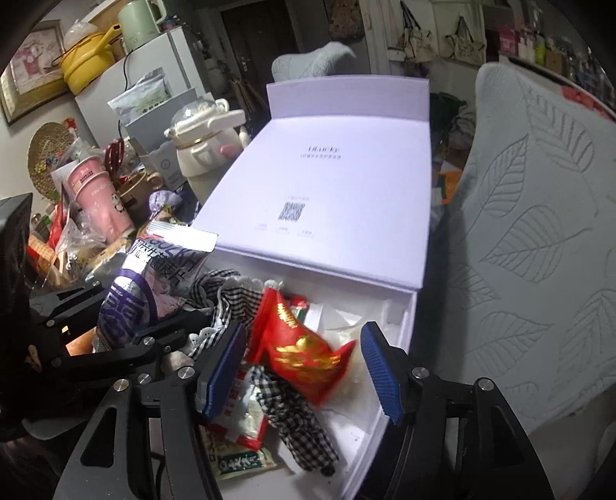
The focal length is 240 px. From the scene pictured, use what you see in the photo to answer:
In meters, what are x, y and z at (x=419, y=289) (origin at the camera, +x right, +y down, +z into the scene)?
(0.076, 0.017, 0.141)

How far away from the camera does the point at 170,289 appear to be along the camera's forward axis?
13.2 cm

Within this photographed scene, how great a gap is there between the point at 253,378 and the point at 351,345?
66mm

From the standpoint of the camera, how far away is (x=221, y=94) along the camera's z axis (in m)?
1.141

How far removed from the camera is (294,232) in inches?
7.39

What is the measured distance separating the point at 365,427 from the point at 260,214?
0.195m

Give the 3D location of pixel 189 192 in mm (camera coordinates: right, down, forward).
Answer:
(-229, -141, 423)

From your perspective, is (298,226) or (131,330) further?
(298,226)

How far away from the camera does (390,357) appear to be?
0.280ft

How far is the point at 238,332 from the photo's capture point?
106 millimetres

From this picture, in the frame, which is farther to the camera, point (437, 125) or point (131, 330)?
point (437, 125)

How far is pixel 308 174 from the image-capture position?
0.712 feet

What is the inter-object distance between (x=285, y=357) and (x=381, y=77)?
0.306 m

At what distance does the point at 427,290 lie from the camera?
0.377 metres

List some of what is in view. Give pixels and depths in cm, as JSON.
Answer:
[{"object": "box", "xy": [340, 186], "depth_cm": 19.9}, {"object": "red packet", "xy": [304, 346], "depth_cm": 12.2}]

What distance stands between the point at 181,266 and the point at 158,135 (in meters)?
0.476

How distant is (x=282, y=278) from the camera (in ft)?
0.649

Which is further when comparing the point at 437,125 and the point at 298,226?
the point at 437,125
